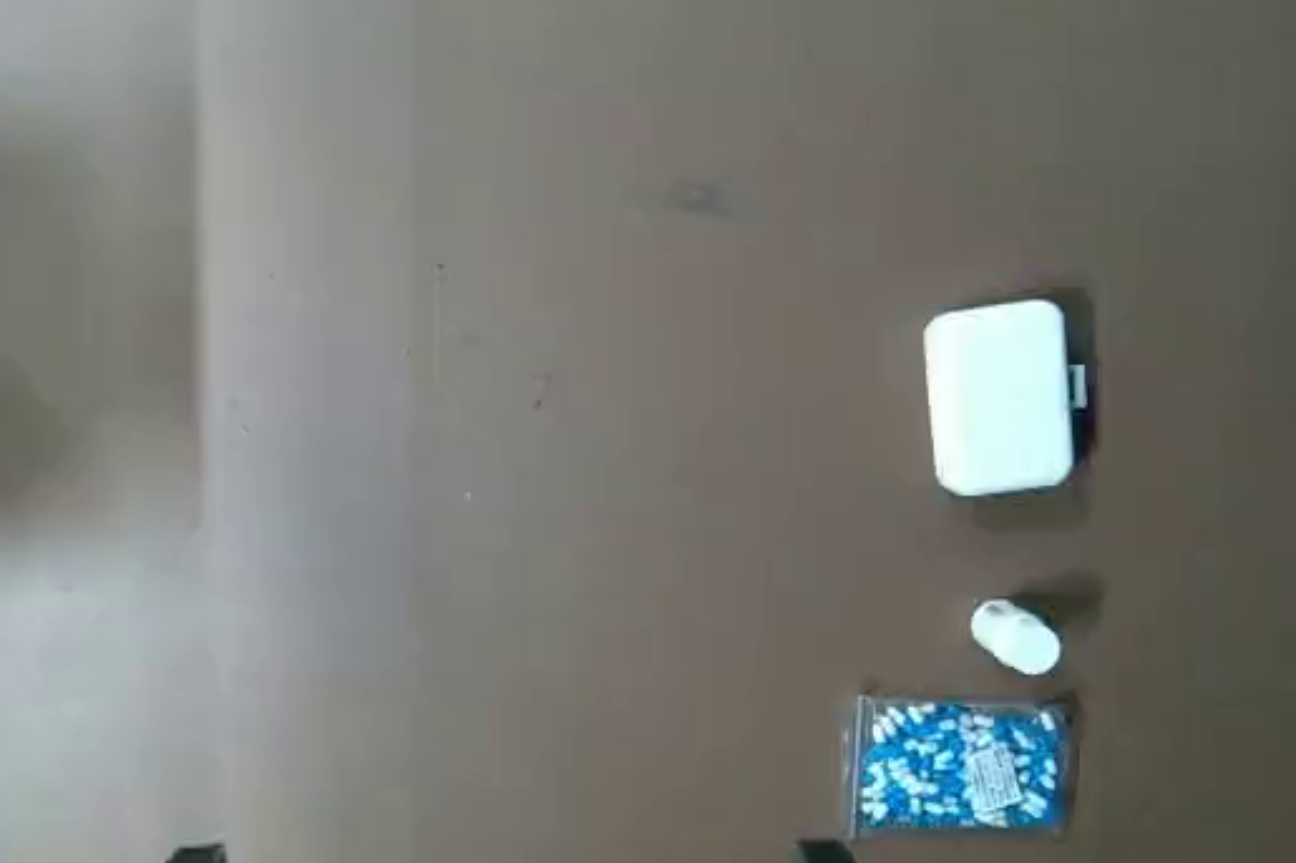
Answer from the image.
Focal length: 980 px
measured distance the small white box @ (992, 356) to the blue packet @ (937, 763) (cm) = 25.9
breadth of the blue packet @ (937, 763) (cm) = 8.5
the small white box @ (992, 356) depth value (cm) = 55.8
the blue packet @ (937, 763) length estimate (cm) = 14.2
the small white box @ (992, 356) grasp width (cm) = 7.7
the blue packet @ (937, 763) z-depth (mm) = 622
